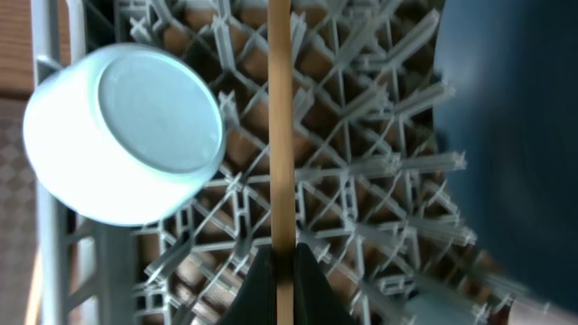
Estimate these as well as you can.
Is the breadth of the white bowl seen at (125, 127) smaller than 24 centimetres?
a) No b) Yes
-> b
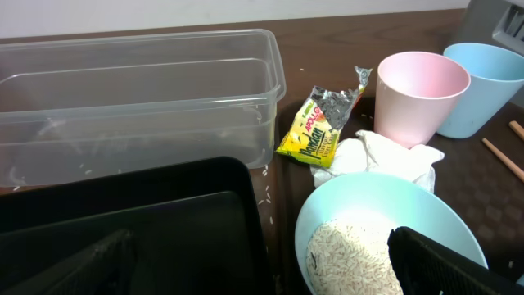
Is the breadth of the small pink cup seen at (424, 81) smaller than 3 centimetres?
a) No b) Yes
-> a
